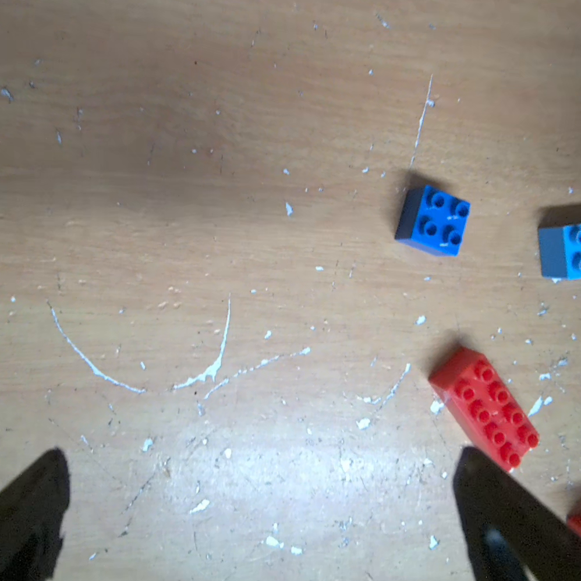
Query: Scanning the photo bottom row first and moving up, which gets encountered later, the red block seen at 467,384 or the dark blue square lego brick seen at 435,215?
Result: the dark blue square lego brick
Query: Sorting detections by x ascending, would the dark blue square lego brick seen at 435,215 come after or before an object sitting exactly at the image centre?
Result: after
